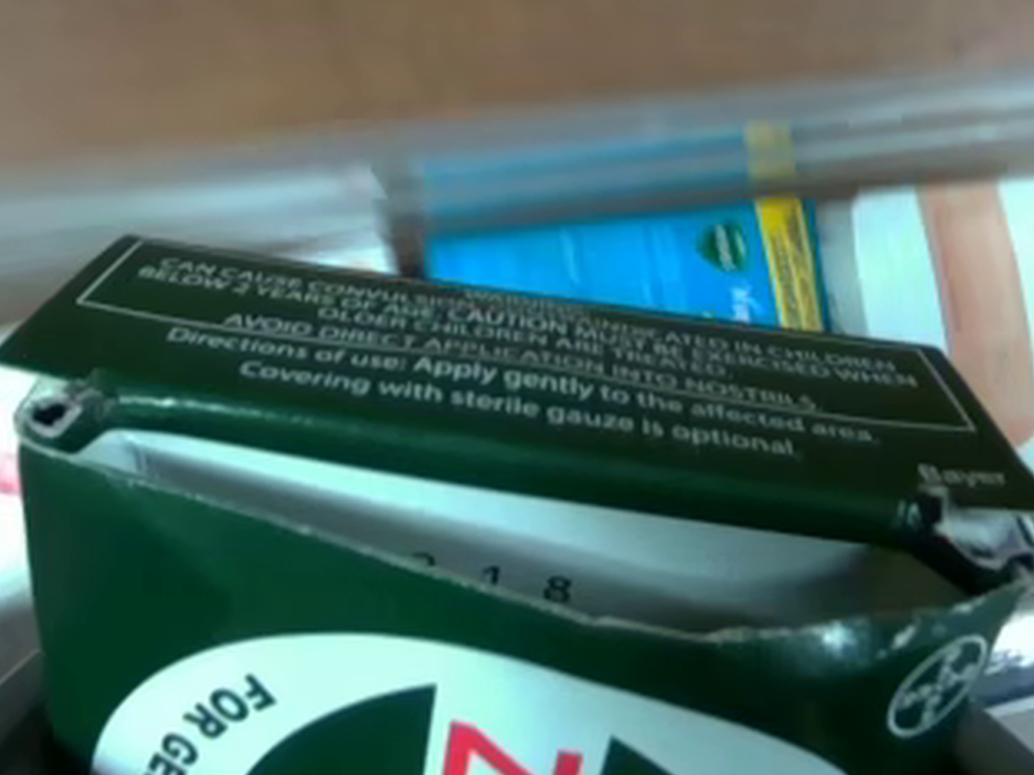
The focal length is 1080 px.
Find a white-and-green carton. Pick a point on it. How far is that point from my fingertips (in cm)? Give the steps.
Where the fingertips would meet: at (471, 673), depth ≈ 9.5 cm
White-and-green carton: at (531, 577), depth ≈ 6.3 cm
Ahead = object depth − fingertip depth = 6.3 − 9.5 = -3.2 cm
Right of the fingertips ≈ 0.4 cm
Down from the fingertips ≈ -1.7 cm
Distance = √(ahead² + right² + down²) = √((-3.2)² + 0.4² + (-1.7)²) = 3.6 cm
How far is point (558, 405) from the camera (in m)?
0.069
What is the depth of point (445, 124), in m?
0.241
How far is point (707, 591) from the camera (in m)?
0.063
